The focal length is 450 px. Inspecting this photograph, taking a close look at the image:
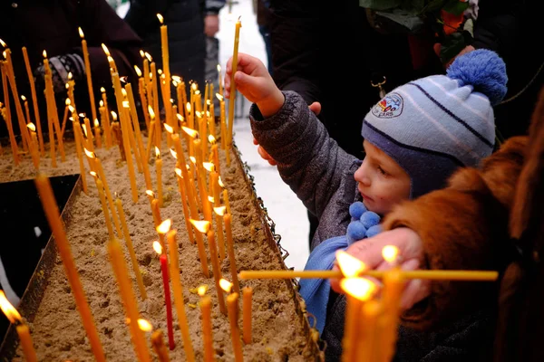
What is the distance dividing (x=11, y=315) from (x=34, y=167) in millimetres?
741

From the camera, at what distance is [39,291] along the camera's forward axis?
0.72 meters

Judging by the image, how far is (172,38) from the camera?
212 cm

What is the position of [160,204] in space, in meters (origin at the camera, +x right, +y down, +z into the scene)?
(-0.25, 0.05, 1.00)

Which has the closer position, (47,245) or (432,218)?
(432,218)

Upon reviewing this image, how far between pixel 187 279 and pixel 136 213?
0.27 metres

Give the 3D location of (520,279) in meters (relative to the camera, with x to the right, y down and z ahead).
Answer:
(0.24, 0.09, 0.43)

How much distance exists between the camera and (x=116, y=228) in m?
0.89

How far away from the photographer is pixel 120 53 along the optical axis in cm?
149

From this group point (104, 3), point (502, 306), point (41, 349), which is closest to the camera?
point (502, 306)

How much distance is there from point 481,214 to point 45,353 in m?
0.58

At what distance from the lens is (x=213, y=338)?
2.13 feet

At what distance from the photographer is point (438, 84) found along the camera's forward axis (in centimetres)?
73

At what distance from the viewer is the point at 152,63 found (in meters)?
1.11

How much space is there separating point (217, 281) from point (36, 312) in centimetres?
28

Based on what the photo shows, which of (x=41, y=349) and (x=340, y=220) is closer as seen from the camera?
(x=41, y=349)

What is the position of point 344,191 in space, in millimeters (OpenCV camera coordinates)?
(138, 20, 868)

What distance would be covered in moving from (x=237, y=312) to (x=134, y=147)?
0.65 m

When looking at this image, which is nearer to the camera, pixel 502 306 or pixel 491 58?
pixel 502 306

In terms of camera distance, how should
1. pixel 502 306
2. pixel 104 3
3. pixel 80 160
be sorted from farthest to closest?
pixel 104 3
pixel 80 160
pixel 502 306

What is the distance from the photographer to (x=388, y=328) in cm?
28

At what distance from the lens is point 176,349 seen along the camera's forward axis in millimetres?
635

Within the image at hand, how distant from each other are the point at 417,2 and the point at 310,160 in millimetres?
396
